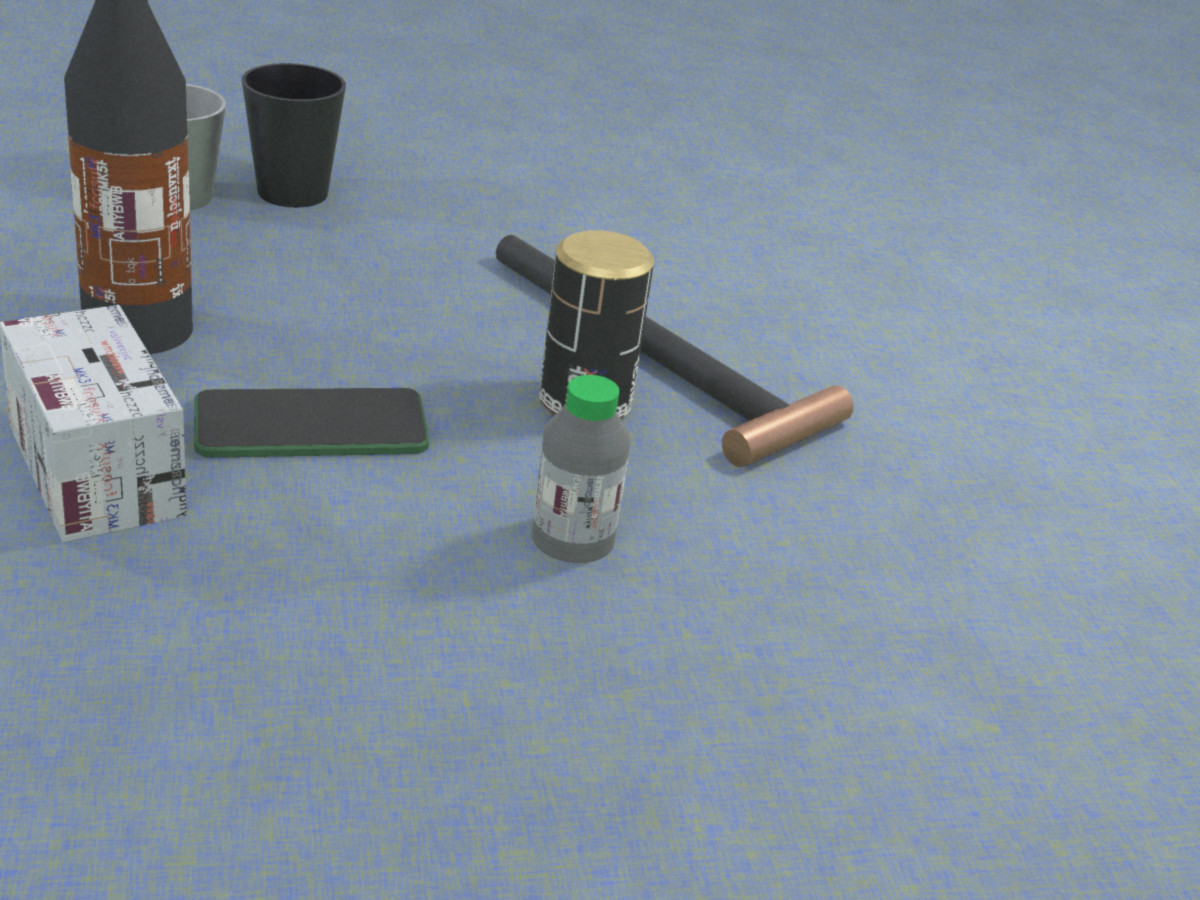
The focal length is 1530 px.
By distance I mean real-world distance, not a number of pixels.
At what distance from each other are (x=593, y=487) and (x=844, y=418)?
0.267 meters

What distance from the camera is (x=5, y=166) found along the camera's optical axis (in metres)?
1.293

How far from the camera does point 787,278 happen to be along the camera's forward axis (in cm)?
129.6

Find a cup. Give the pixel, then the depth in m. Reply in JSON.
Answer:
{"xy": [293, 130], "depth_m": 1.246}

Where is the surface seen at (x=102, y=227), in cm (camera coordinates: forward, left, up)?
(101.7, 33.0, 14.8)

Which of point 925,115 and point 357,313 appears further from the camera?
point 925,115

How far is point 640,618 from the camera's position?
0.898 metres

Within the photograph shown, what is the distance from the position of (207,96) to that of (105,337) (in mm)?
401

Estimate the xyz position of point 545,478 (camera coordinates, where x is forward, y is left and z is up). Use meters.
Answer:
(0.914, 0.032, -0.017)

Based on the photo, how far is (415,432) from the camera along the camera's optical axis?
1017mm

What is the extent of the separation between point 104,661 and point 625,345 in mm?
399

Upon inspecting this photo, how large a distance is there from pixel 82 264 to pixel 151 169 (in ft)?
0.308

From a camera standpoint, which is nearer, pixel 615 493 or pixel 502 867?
pixel 502 867

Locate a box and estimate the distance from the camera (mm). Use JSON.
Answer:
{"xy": [94, 421], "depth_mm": 861}

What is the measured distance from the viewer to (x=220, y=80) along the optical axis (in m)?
1.510

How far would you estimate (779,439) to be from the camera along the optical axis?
104.8 centimetres

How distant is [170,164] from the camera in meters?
1.010

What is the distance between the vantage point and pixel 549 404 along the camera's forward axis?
1064 millimetres

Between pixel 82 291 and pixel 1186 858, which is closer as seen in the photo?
pixel 1186 858
